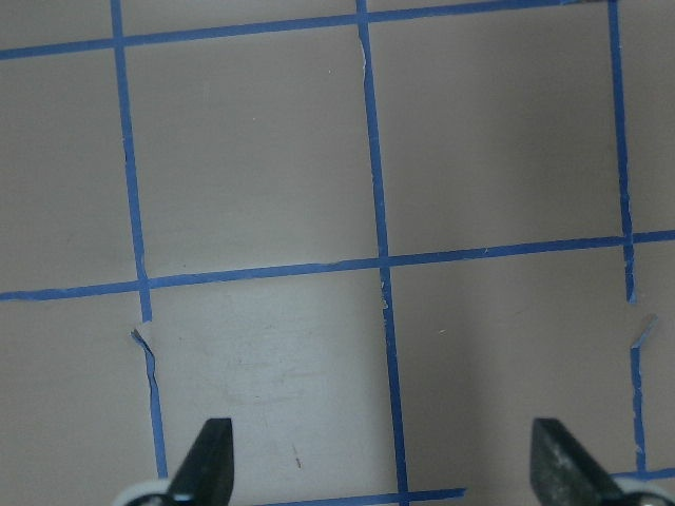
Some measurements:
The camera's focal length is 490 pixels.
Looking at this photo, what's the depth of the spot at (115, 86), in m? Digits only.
0.476
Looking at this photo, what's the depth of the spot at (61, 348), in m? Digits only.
0.488
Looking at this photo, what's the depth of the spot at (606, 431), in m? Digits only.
0.489
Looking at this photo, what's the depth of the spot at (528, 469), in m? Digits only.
0.491
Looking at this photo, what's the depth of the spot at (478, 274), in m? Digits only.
0.483
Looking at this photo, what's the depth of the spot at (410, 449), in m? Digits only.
0.491
